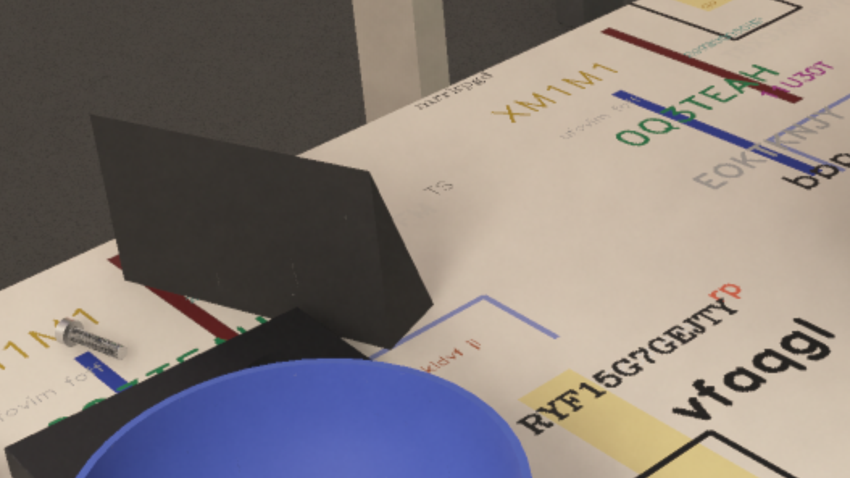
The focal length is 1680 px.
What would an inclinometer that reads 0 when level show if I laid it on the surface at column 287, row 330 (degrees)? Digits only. 0
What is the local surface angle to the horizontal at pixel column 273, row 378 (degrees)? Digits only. 89
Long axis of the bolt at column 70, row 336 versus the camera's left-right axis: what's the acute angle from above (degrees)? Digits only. 36
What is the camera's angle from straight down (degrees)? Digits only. 59
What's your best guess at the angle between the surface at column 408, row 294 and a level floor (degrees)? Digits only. 90
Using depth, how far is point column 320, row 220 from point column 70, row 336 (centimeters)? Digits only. 11.9
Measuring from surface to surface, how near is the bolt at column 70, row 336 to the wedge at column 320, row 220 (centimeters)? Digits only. 4.1
